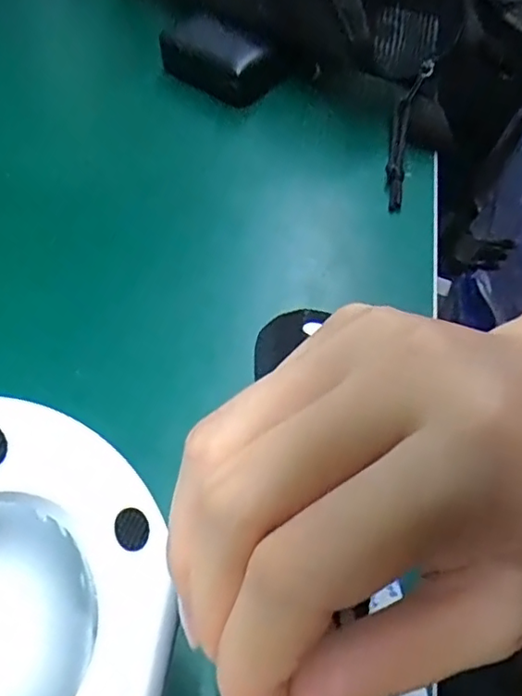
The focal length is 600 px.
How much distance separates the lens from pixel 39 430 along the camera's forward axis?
0.153 metres

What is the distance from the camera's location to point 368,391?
4.06 inches

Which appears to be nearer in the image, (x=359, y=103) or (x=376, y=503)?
(x=376, y=503)

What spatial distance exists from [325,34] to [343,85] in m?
0.030

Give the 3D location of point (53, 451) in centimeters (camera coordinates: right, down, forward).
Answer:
(-5.2, 2.6, 15.1)

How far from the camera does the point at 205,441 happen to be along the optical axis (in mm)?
114

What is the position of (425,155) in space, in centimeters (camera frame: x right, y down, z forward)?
(9.7, -11.3, 35.5)

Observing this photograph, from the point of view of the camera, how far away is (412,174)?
0.343 meters

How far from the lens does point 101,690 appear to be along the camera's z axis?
0.124 meters

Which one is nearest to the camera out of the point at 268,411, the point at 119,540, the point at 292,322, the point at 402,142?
the point at 268,411

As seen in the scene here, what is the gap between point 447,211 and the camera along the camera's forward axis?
1.393 ft

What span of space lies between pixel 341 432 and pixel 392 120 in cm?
28.7

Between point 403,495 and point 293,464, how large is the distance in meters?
0.019

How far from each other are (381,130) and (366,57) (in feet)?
0.131

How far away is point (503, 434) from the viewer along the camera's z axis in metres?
0.089

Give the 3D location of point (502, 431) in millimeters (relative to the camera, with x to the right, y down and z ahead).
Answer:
(36, 13, 90)

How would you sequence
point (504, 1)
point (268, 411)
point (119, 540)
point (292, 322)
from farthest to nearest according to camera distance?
point (504, 1) > point (292, 322) > point (119, 540) > point (268, 411)

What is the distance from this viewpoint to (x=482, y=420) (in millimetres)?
91

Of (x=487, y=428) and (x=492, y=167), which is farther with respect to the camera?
(x=492, y=167)

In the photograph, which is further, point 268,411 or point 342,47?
point 342,47

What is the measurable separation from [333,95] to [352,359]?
0.301m

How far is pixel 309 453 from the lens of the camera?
101 mm

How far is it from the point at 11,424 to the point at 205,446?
63 mm
